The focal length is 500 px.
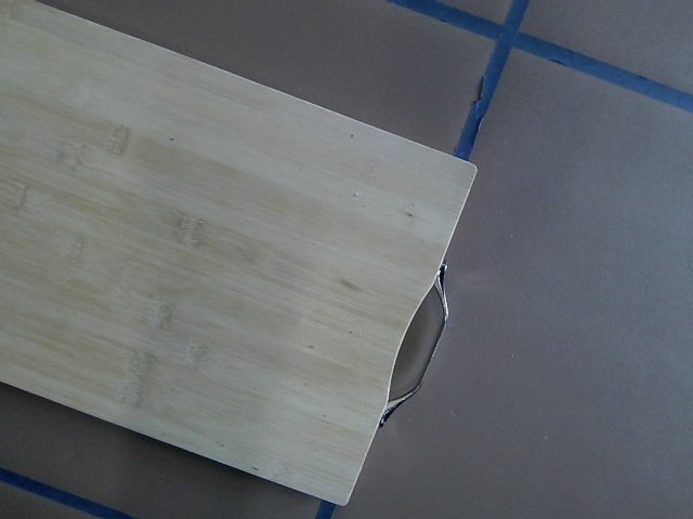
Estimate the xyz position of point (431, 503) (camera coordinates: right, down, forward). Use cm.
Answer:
(5.7, 16.9, 34.4)

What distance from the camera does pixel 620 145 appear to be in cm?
32.5

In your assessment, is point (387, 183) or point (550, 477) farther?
point (550, 477)

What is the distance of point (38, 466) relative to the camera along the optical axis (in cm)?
34.7

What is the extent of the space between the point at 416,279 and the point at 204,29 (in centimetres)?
21.4

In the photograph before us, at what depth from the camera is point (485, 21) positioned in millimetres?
321

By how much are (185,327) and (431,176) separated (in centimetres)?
18.5

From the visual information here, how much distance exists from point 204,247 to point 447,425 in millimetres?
201

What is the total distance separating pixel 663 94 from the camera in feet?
1.06

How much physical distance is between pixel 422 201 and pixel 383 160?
0.04 metres

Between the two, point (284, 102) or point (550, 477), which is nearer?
point (284, 102)

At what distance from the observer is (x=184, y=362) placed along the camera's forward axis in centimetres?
32.4

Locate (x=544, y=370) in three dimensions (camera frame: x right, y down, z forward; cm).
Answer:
(13.2, 7.6, 33.6)

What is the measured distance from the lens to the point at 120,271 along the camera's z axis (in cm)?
31.9

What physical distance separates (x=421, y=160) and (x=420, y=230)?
45mm

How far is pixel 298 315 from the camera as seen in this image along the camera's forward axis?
32.2cm

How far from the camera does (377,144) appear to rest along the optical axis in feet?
1.05

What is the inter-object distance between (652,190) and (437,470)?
0.770 feet

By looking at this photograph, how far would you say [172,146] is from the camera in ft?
1.05

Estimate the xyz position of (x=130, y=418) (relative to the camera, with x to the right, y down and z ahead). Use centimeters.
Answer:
(-14.3, 10.6, 33.0)
